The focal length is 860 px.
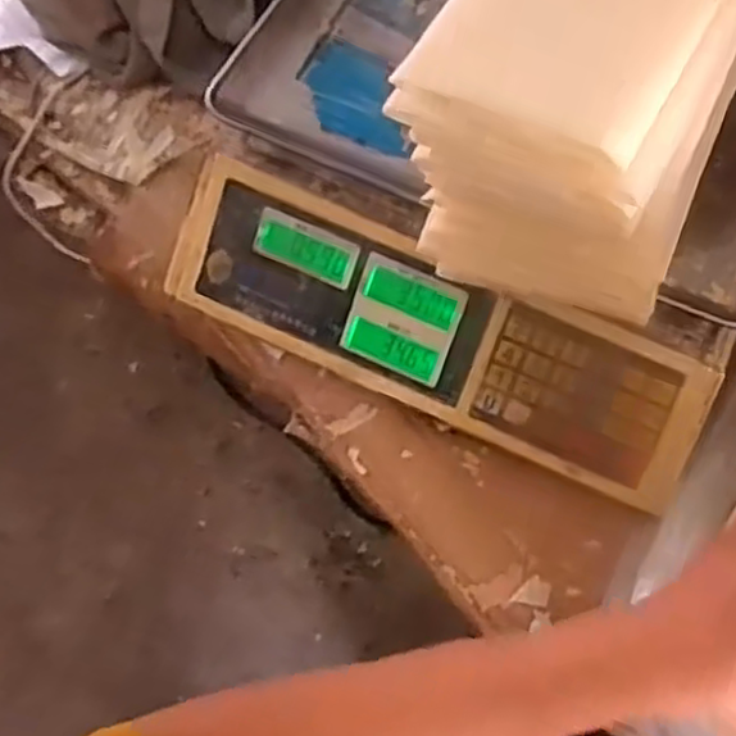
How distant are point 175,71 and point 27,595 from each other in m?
0.649

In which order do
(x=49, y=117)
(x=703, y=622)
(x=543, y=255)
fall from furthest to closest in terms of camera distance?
1. (x=49, y=117)
2. (x=543, y=255)
3. (x=703, y=622)

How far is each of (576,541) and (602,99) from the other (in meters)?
0.266

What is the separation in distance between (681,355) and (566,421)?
2.97 inches

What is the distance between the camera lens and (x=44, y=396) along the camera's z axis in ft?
3.735

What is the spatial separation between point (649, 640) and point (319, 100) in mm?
348

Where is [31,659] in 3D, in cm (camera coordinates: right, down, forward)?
(-34.1, 30.5, 102.2)

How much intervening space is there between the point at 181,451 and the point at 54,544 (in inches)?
6.46

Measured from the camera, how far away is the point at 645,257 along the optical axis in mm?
391

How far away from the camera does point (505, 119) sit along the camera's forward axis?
1.232ft

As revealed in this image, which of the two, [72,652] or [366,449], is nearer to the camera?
[366,449]

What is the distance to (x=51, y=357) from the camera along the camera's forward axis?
1156mm

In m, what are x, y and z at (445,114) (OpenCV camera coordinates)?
(0.038, -0.117, 0.387)

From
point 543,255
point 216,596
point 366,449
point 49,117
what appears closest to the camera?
point 543,255

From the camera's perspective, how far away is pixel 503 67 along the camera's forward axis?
0.372 meters

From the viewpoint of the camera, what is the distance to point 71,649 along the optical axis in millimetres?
1023

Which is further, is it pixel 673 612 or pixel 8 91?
pixel 8 91

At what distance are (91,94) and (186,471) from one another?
507 mm

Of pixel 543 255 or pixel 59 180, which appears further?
pixel 59 180

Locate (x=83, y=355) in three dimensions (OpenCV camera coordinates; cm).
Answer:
(-33.5, -2.0, 114.6)

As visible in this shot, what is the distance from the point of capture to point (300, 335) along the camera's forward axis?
54.0 cm

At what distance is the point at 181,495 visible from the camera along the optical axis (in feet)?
3.499

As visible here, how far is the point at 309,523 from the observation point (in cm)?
102.2
